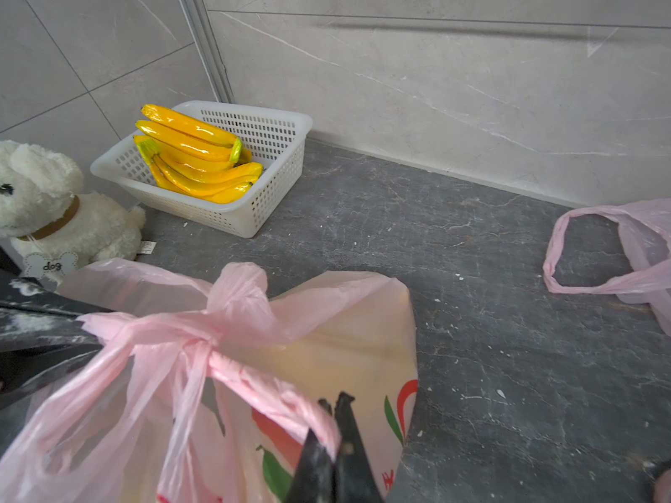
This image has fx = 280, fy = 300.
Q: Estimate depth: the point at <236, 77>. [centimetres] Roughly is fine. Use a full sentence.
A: The distance from the camera to the point at <236, 77> is 72 cm.
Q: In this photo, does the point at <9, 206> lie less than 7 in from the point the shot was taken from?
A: No.
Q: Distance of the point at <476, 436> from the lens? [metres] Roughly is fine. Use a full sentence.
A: From the viewpoint of this photo, the point at <476, 436> is 0.29 m away.
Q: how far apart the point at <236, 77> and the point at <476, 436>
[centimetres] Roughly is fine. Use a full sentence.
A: The point at <236, 77> and the point at <476, 436> sit about 83 cm from each other.
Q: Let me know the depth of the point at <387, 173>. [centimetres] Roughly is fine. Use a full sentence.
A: Looking through the camera, the point at <387, 173> is about 56 cm away.
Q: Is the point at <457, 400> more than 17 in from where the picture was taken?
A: No.
